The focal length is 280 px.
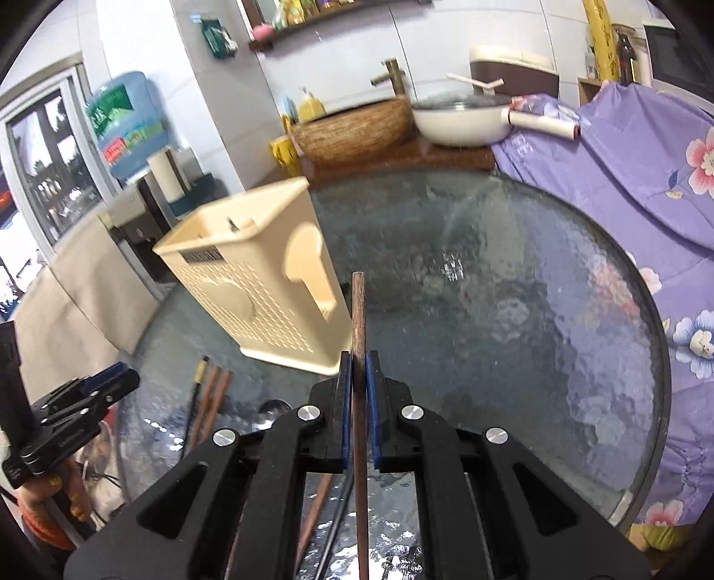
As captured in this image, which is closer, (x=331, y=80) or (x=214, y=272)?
(x=214, y=272)

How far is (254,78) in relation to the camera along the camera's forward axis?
0.830 meters

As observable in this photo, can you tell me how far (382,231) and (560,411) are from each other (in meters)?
0.329

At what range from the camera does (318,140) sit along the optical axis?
672 mm

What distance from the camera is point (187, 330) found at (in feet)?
1.177

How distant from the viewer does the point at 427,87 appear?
0.811 meters

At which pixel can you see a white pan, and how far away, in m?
(460, 118), 0.517 m

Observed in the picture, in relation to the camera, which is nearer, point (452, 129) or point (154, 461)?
point (154, 461)

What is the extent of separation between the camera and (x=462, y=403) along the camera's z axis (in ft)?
0.610

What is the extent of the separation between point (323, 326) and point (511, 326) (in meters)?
0.168

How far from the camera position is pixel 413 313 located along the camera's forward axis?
26.7 centimetres

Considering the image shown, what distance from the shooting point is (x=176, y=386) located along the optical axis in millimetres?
279

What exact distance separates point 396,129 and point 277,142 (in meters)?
0.515

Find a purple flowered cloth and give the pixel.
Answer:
[634,170]

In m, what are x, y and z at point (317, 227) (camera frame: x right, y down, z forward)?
(-0.030, -0.046, 0.205)

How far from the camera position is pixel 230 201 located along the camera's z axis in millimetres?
219

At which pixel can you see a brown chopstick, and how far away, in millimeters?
[358,312], 141 millimeters

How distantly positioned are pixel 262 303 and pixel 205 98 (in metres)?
0.896

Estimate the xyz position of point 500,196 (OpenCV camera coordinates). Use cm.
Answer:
(23.8, -15.2, 39.2)

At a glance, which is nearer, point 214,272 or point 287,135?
point 214,272
